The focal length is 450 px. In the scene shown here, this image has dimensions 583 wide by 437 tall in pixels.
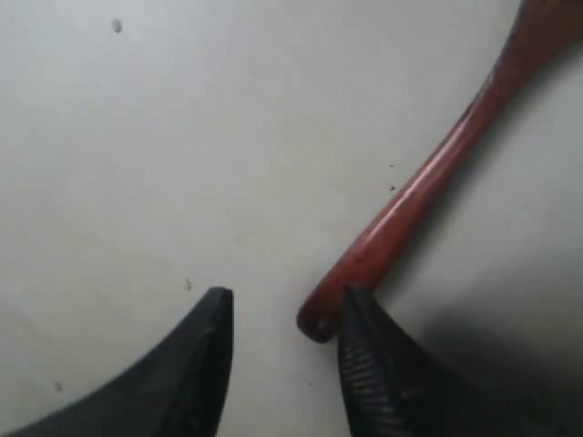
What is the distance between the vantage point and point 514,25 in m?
0.125

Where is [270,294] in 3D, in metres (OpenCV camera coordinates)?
(-0.007, 0.033, 0.157)

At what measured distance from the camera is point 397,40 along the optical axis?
0.134 meters

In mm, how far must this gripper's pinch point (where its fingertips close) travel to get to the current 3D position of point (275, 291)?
36

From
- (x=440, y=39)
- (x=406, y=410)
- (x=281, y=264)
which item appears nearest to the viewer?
(x=406, y=410)

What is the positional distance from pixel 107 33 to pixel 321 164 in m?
0.082

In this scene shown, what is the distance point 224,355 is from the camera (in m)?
0.104

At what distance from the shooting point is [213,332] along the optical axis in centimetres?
9.1

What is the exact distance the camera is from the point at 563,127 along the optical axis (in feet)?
0.430

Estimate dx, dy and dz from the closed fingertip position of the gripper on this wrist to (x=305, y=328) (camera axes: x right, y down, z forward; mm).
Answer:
(6, 10, 27)

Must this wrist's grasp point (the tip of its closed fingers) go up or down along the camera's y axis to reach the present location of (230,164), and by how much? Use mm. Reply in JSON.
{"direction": "up", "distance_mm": 44}

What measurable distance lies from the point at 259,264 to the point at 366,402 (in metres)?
0.073

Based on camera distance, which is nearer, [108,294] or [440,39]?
[440,39]

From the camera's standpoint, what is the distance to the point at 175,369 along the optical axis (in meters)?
0.077

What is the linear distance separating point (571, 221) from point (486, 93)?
4.7 cm

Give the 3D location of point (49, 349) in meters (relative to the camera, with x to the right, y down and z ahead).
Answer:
(-0.095, 0.059, 0.179)

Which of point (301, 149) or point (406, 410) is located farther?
point (301, 149)

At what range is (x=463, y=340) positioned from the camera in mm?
149

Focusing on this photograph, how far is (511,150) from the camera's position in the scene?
0.442 feet

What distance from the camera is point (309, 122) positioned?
5.62 inches

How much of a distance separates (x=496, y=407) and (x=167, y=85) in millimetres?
128

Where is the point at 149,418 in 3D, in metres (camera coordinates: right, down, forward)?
(-0.019, 0.030, 0.062)

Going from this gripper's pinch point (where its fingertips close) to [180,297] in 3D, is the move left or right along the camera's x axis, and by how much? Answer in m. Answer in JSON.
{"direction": "left", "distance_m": 0.039}

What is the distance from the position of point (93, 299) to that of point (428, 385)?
137 millimetres

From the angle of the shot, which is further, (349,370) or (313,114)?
(313,114)

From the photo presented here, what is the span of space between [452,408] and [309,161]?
91mm

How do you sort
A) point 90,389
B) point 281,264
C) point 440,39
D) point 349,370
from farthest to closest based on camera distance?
point 90,389 > point 281,264 > point 440,39 > point 349,370
